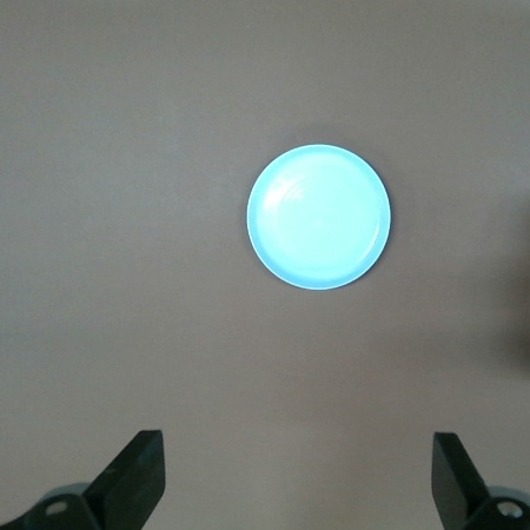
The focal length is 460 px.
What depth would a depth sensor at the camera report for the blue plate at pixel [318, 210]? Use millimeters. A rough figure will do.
Approximately 599 mm.
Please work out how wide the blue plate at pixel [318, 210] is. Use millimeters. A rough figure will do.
Best guess: 185 mm.
